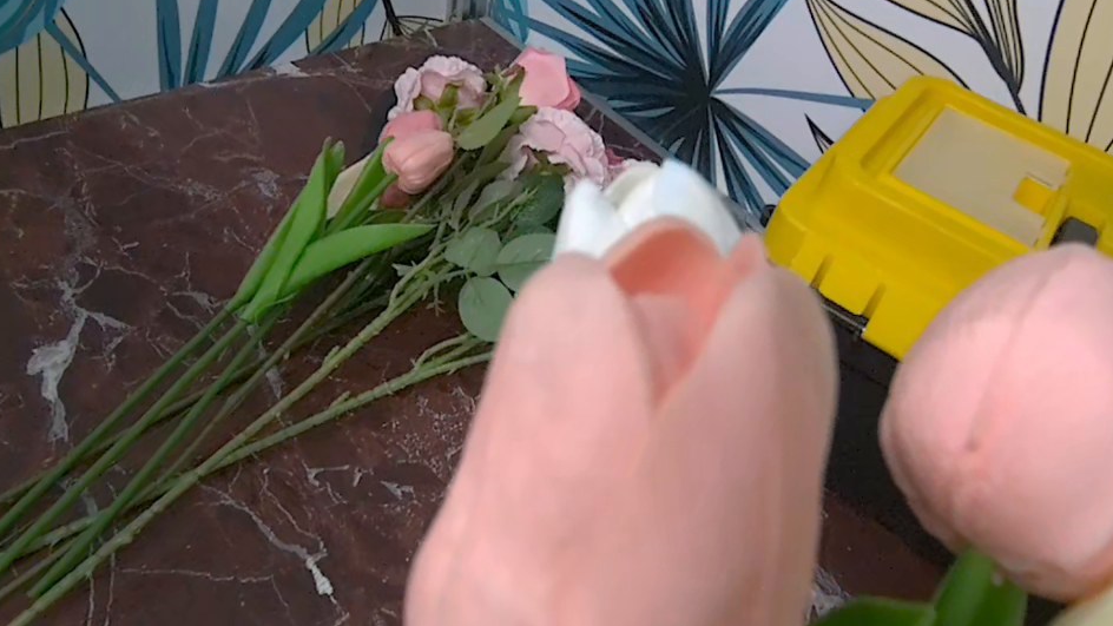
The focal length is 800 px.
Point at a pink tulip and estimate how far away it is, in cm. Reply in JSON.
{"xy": [608, 581], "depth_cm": 6.0}
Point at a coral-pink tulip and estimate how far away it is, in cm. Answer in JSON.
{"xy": [420, 153], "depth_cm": 48.4}
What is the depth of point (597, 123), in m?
0.721
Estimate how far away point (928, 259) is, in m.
0.354
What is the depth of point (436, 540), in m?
0.068
